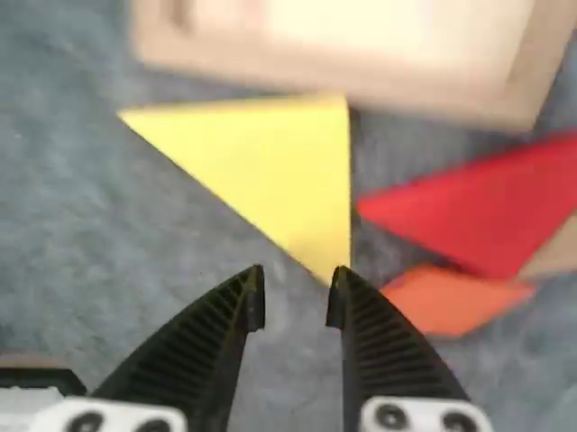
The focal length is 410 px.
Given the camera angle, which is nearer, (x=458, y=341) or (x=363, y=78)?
(x=363, y=78)

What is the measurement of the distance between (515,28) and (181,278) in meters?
0.144

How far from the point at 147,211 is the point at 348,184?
0.073m

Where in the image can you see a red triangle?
[478,217]

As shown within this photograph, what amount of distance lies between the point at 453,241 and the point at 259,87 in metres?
0.088

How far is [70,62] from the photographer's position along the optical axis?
0.129m

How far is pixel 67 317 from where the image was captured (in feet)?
0.539

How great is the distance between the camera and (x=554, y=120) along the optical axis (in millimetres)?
146

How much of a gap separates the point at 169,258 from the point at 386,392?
101 mm

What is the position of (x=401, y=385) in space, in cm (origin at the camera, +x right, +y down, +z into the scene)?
(2.4, 3.5, 8.3)

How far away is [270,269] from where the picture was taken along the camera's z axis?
162 mm

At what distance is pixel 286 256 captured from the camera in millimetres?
160

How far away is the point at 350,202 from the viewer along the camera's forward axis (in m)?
0.152

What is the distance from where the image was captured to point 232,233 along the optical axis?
15.5 centimetres

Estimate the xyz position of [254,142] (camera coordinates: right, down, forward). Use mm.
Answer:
(-10, -23, 136)

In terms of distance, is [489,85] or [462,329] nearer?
[489,85]

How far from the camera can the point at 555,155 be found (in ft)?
0.447
